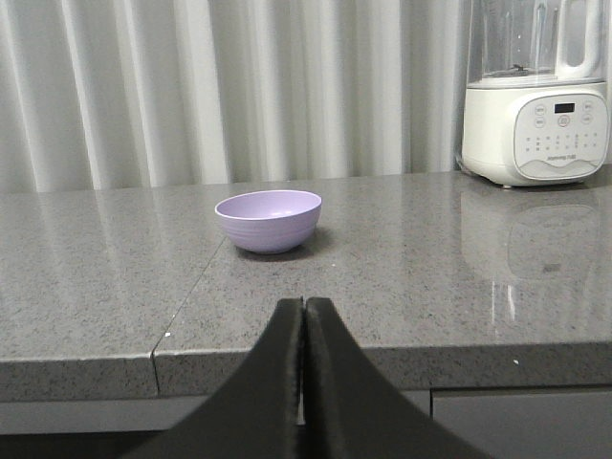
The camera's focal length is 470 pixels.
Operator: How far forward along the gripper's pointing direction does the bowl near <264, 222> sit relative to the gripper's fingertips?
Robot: Approximately 385mm.
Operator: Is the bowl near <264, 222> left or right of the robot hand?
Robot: Left.
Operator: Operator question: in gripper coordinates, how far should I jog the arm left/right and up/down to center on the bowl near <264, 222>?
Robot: Left by 41mm, down by 126mm.
